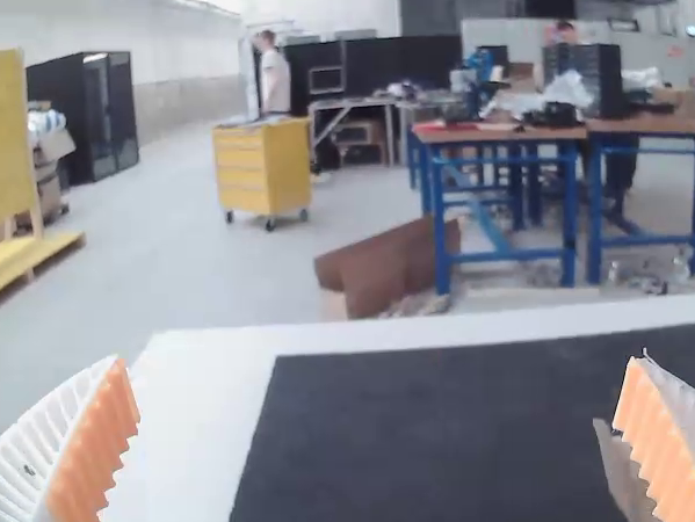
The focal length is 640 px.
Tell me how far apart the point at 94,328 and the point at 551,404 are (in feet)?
8.98

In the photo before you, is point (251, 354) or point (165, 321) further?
point (165, 321)

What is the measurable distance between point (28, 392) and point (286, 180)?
2.62 metres

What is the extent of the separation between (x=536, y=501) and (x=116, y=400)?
0.60 meters

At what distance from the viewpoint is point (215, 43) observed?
841.7 cm

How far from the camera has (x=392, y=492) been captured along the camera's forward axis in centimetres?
66.3

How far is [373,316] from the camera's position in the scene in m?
2.88

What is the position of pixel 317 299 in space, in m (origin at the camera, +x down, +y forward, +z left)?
(0.193, 3.193, 0.150)

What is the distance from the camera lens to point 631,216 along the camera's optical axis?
4.09m

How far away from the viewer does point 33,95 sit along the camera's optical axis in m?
5.79

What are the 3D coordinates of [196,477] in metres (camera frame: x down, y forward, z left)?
(0.258, 0.709, 0.184)

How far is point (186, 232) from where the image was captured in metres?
4.72

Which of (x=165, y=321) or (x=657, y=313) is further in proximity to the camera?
(x=165, y=321)

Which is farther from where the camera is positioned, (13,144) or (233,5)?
(233,5)

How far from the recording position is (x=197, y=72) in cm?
825.8

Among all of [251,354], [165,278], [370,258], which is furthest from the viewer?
[165,278]

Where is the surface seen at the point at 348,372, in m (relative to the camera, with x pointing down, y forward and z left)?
(0.167, 0.950, -0.001)

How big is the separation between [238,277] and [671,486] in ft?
11.84

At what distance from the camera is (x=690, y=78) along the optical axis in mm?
6683

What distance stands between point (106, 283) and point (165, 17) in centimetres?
521.5

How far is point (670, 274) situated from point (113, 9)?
22.296 ft

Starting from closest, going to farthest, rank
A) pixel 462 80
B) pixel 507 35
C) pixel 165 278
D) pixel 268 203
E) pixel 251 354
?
pixel 251 354 → pixel 165 278 → pixel 462 80 → pixel 268 203 → pixel 507 35

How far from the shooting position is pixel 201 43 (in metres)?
8.21
